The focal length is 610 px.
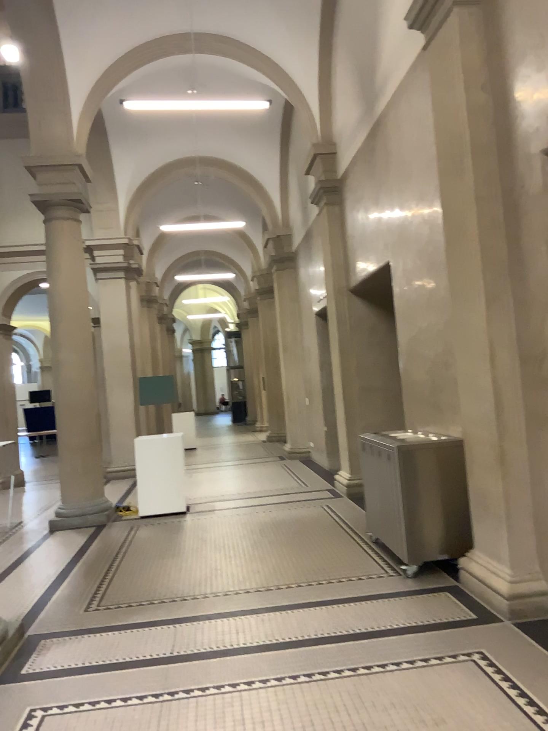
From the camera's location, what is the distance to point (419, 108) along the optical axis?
495cm

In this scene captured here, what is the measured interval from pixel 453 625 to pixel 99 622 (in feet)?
7.64

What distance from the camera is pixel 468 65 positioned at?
13.0 feet

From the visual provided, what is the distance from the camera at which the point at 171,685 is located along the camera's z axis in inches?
127

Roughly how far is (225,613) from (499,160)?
11.4ft

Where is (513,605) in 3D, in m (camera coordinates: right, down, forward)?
(1.48, 1.52, 3.74)

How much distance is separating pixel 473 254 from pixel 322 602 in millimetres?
2596

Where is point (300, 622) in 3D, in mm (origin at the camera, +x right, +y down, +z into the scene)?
(175, 1718, 3951)

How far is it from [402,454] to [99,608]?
8.28 feet

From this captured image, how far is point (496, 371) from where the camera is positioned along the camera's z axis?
12.9ft

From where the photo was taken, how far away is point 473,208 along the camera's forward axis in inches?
157

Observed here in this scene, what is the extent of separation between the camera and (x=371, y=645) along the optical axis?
353cm

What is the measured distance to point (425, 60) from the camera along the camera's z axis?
450cm

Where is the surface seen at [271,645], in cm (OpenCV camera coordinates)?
(-1, 172, 364)

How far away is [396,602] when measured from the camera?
4.16 m

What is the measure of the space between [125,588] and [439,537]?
2.44 metres

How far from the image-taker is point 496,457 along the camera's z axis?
395cm
